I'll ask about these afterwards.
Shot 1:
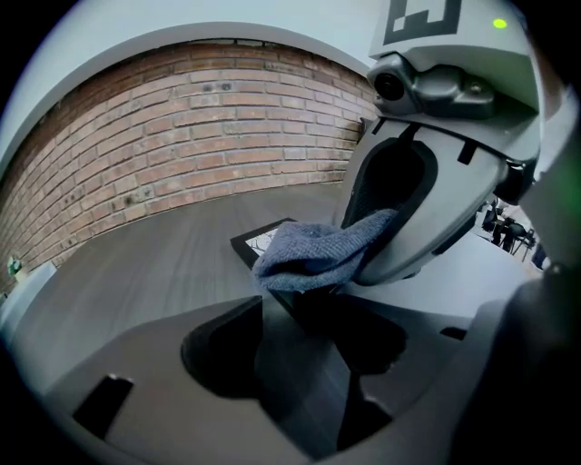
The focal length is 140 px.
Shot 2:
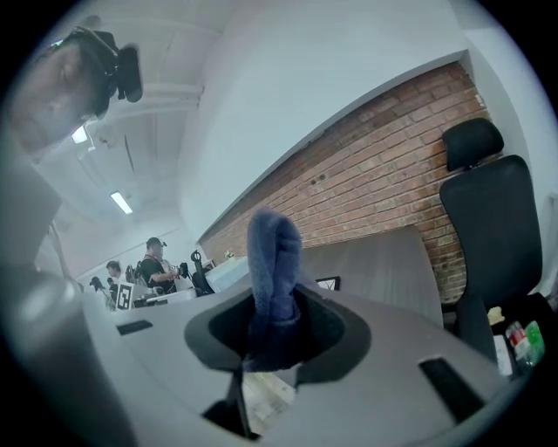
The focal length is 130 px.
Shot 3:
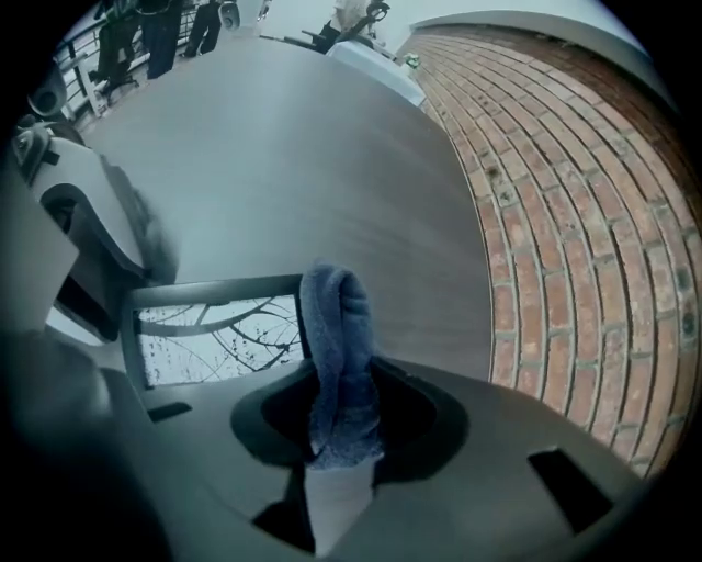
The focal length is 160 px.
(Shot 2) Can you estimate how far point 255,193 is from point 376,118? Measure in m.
1.083

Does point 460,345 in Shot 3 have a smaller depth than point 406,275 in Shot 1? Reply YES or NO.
NO

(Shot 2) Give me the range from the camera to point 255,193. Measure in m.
1.247

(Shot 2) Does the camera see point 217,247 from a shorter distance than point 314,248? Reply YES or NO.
NO

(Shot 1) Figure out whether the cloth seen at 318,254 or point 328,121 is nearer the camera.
cloth seen at 318,254

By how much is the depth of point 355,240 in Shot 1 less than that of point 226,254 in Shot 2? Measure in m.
1.808

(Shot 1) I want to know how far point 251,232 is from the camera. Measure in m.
0.216

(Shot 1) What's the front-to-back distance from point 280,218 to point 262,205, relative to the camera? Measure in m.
0.089

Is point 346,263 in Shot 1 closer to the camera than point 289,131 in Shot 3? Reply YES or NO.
YES

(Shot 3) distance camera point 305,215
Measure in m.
0.149

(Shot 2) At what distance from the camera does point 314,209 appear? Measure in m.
0.910

